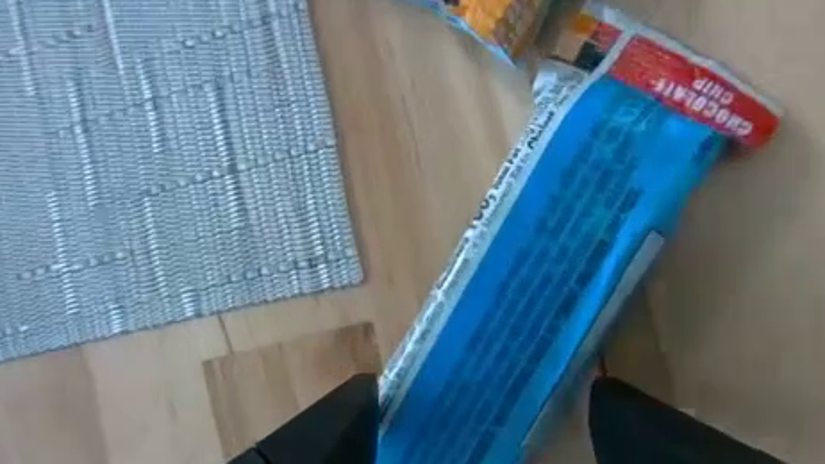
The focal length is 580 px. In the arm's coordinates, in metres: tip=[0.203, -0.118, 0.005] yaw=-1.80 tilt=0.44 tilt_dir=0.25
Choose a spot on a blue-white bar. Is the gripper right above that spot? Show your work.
Blue-white bar: at (554, 286)
Where the gripper would land: (496, 407)
Offset right in the picture ≈ 0.011 m
Offset up in the picture ≈ 0.023 m
Picture right, in the arm's axes = (cos(yaw), sin(yaw)) = (cos(-1.80), sin(-1.80)) = (-0.227, -0.974)
Picture up, in the arm's axes = (-sin(yaw), cos(yaw)) = (0.974, -0.227)
Move = offset right · picture right + offset up · picture up = 0.011 · (-0.227, -0.974) + 0.023 · (0.974, -0.227) = (0.020, -0.016) m
Target = tip + move = (0.203, -0.118) + (0.020, -0.016) = (0.223, -0.134) m
Distance to move = √(0.020² + (-0.016)²) = 0.026 m
Lined up (within 0.02 m)? 0.026 ≥ 0.02, so no
